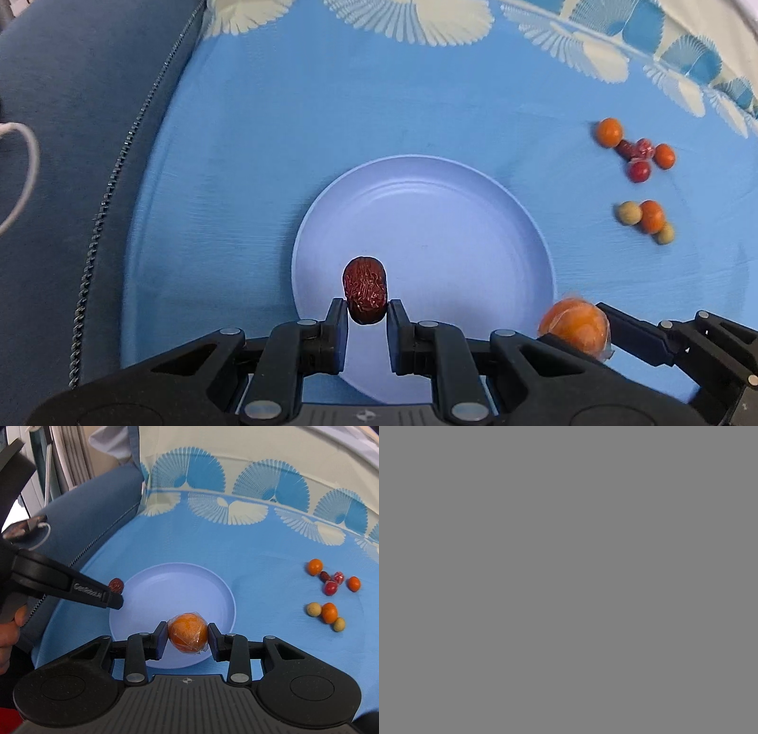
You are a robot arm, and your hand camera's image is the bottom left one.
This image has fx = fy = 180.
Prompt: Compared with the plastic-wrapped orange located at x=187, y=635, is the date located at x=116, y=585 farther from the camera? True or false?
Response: true

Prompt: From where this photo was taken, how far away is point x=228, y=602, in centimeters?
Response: about 28 centimeters

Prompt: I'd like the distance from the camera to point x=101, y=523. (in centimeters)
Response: about 41 centimeters

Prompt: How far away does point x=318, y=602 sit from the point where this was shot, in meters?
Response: about 0.28 meters

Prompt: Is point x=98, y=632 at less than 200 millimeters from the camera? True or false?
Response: false

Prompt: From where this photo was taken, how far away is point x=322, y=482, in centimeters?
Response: about 40 centimeters

